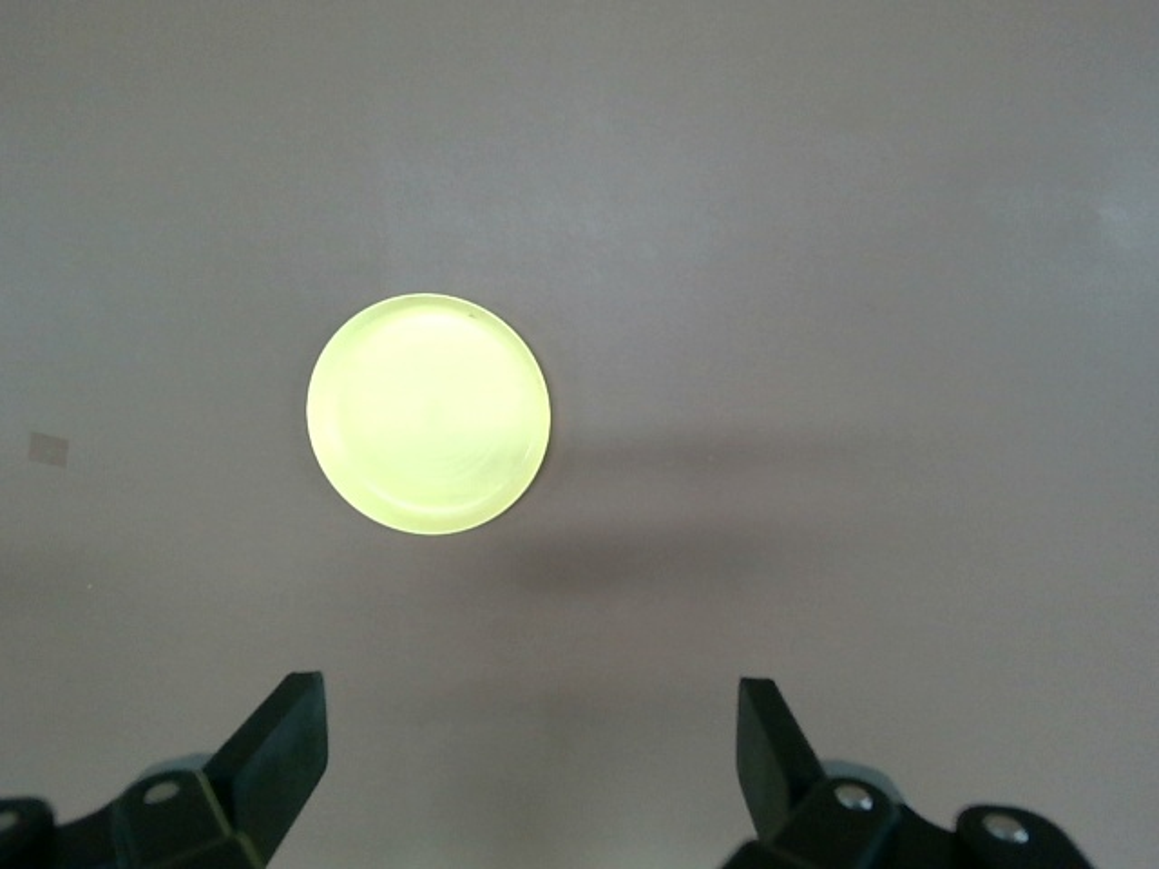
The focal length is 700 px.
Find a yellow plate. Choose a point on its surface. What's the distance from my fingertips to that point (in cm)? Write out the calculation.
Where the fingertips would meet: at (537, 692), depth: about 16.4 cm
Yellow plate: at (428, 408), depth: about 54.8 cm
Forward = object depth - fingertip depth = 54.8 - 16.4 = 38.4 cm
Right of the fingertips: about -11.1 cm
Down from the fingertips: about -8.2 cm
Straight-line distance = sqrt(forward^2 + right^2 + down^2) = sqrt(38.4^2 + (-11.1)^2 + (-8.2)^2) = 40.8 cm
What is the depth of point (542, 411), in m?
0.55
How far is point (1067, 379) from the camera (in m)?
0.55
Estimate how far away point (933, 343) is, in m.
0.55
